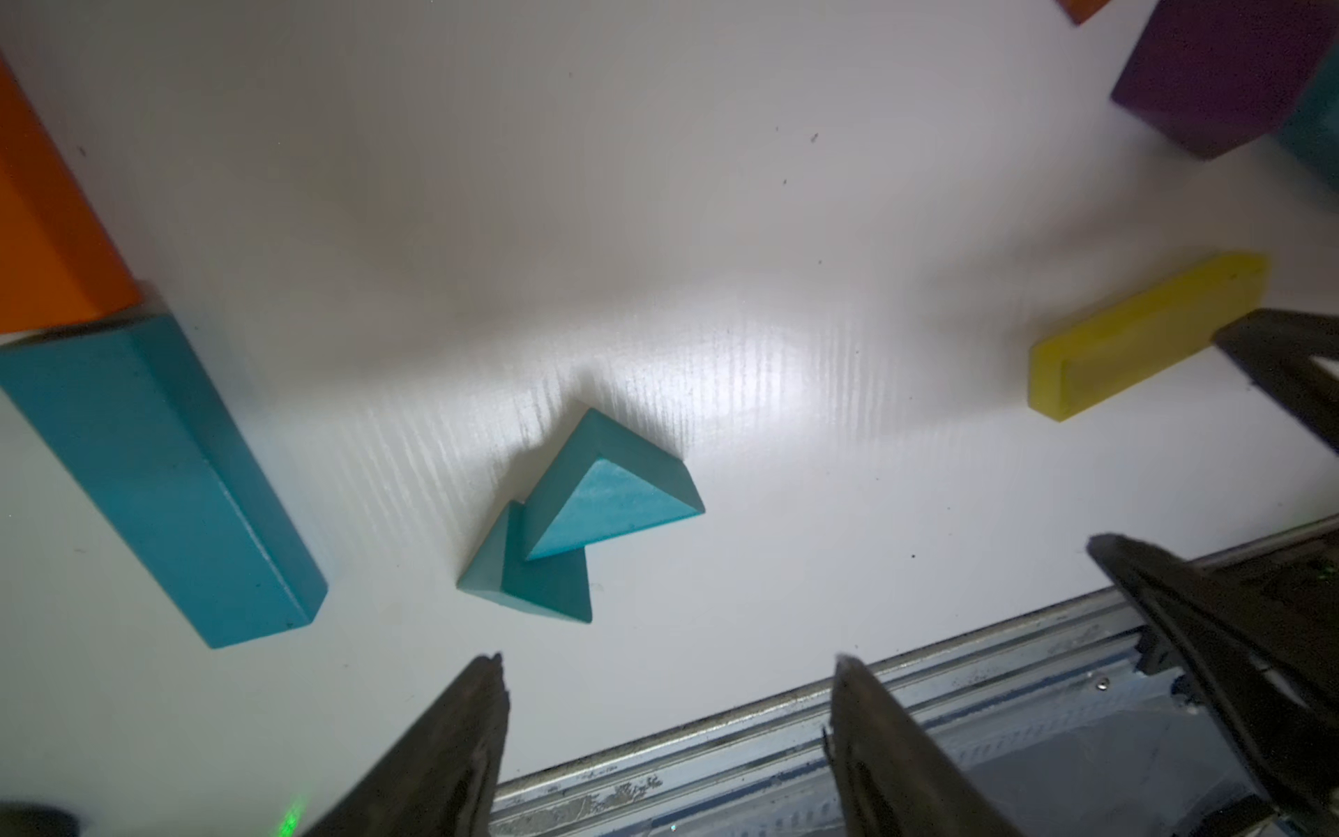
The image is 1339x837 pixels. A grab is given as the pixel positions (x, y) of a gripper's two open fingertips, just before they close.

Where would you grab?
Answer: [[502, 469], [604, 571]]

